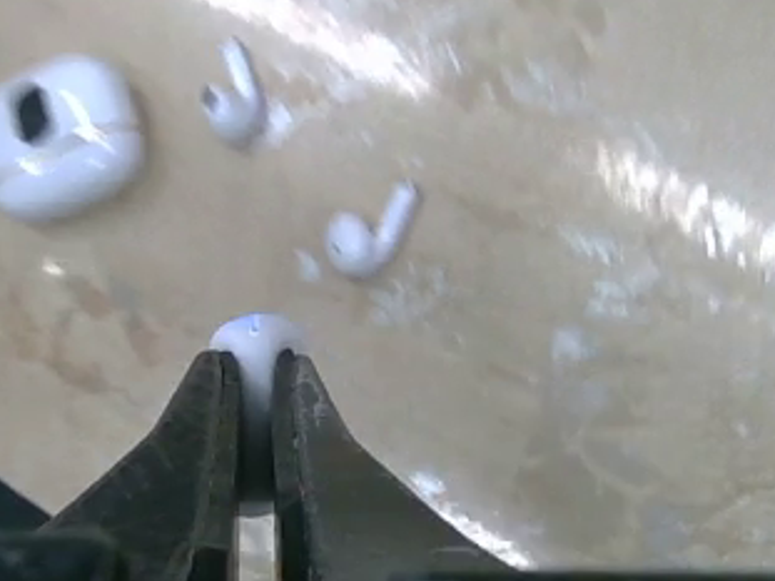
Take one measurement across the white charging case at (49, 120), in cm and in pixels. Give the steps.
True span ≈ 4.4 cm
Opposite edges: (28, 73), (88, 205)
Span in the image = sqrt((88 - 28)^2 + (205 - 73)^2) = 145 px
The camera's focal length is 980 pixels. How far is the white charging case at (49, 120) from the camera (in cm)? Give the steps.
Depth = focal length * true span / span in the image = 980 * 4.4 / 145 = 29.7 cm
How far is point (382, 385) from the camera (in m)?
0.278
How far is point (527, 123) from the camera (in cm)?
27.1
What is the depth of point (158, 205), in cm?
30.6
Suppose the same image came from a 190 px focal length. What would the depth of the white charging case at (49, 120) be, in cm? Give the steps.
Depth = focal length * true span / span in the image = 190 * 4.4 / 145 = 5.8 cm
